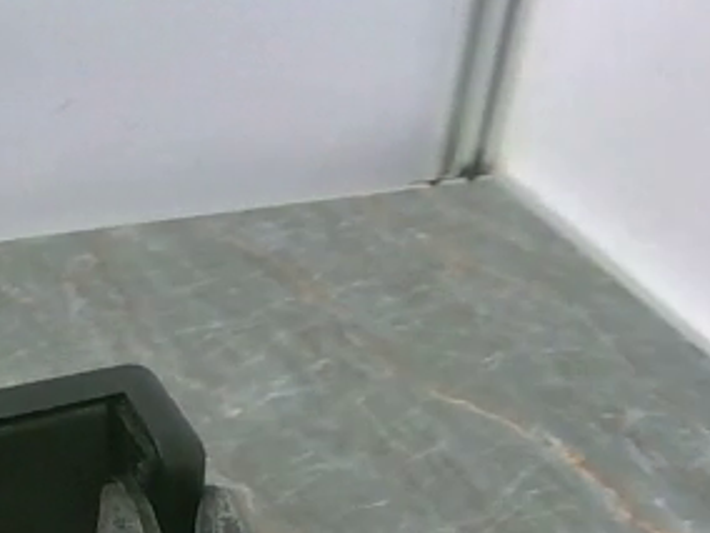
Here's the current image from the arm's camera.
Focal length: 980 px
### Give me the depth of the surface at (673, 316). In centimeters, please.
Measured from the camera, the surface at (673, 316) is 55 centimeters away.

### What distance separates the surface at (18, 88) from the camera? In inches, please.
The distance between the lens and the surface at (18, 88) is 23 inches.

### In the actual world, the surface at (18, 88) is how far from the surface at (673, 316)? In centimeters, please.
The surface at (18, 88) and the surface at (673, 316) sit about 39 centimeters from each other.

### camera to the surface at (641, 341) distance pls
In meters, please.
The distance between the lens and the surface at (641, 341) is 0.52 meters.

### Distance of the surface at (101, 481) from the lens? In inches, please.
From where the picture was taken, the surface at (101, 481) is about 6 inches away.

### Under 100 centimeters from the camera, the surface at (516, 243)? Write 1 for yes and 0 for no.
1

